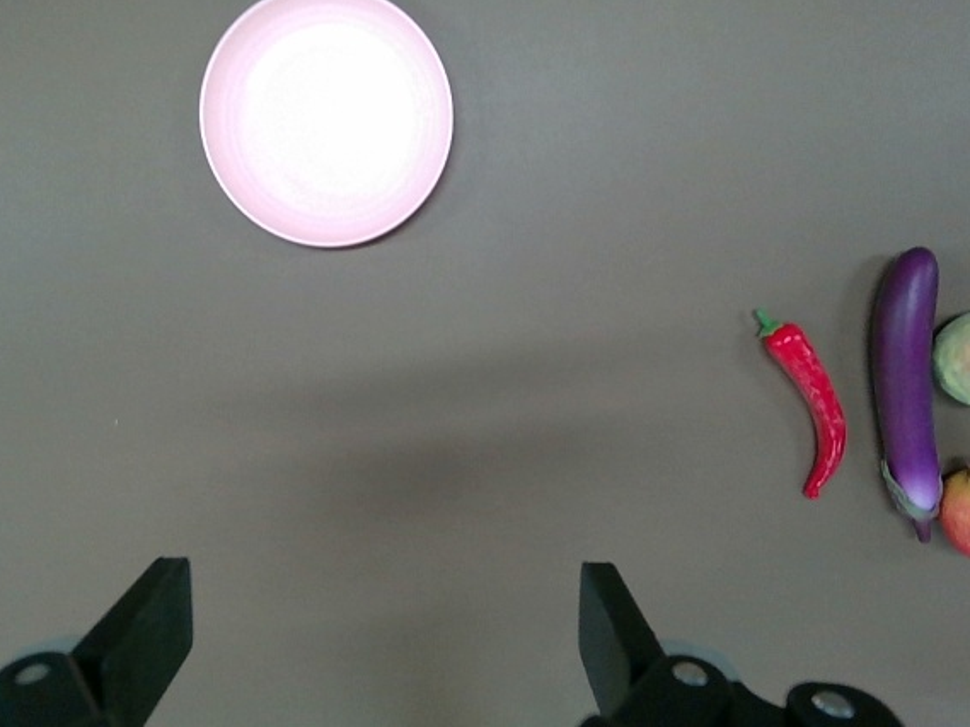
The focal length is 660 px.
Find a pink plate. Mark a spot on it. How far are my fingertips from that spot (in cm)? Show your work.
Where the fingertips would meet: pixel (388, 574), depth ≈ 16.4 cm
Pink plate: pixel (326, 116), depth ≈ 52.9 cm
Forward = object depth − fingertip depth = 52.9 − 16.4 = 36.5 cm
Right of the fingertips ≈ -7.3 cm
Down from the fingertips ≈ -22.9 cm
Total distance = √(forward² + right² + down²) = √(36.5² + (-7.3)² + (-22.9)²) = 43.7 cm
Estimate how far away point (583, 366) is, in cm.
55.8
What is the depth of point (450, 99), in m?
0.508
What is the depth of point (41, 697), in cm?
9.8
